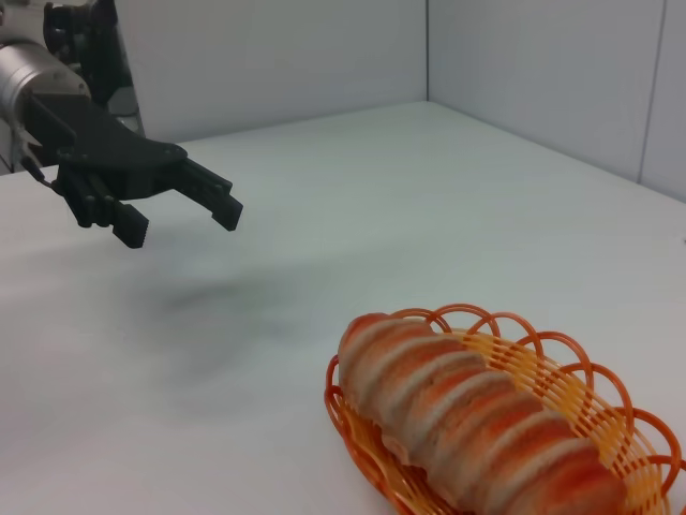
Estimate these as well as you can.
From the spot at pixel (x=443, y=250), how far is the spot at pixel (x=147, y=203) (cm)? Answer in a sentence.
The spot at pixel (x=147, y=203) lies at a distance from the spot at pixel (x=443, y=250) of about 32.4 cm.
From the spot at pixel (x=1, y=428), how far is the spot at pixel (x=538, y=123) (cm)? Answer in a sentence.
The spot at pixel (x=538, y=123) lies at a distance from the spot at pixel (x=1, y=428) of about 61.2 cm.
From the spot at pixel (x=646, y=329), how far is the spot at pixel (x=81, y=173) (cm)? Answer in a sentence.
The spot at pixel (x=81, y=173) lies at a distance from the spot at pixel (x=646, y=329) of about 35.9 cm.
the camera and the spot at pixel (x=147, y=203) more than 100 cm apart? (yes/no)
No.
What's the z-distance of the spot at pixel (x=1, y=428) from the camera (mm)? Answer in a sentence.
The spot at pixel (x=1, y=428) lies at roughly 372 mm from the camera.
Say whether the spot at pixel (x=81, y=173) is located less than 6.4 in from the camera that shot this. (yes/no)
No.
